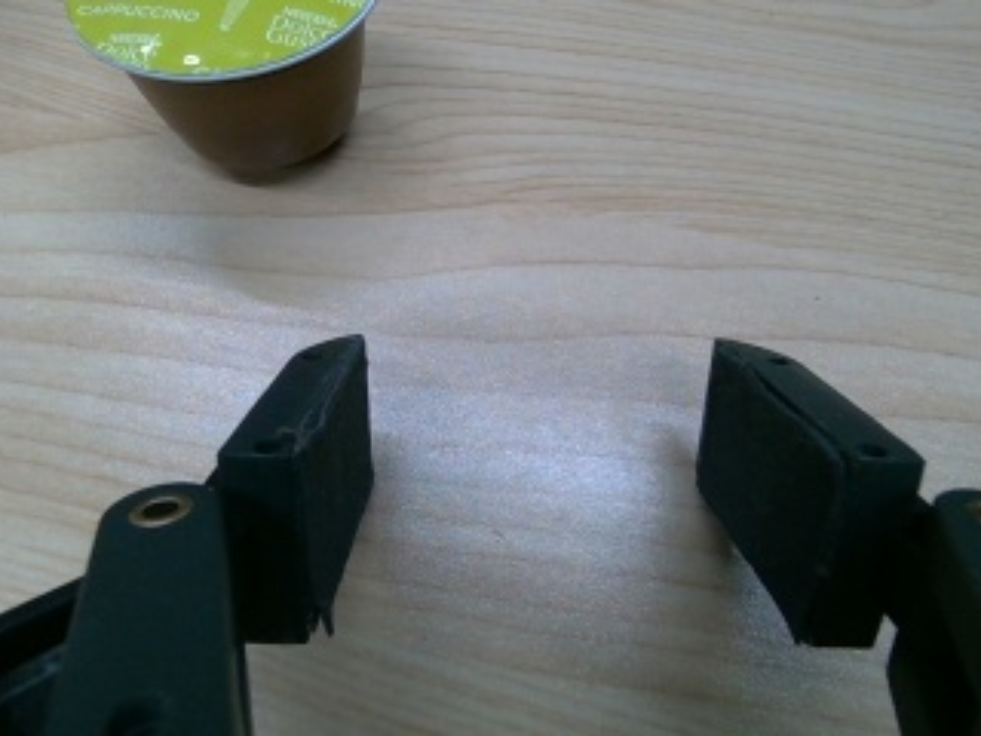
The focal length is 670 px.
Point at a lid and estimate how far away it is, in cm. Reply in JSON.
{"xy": [170, 38], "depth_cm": 10.5}
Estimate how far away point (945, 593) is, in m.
0.057
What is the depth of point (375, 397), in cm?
11.5
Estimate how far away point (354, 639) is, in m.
0.095
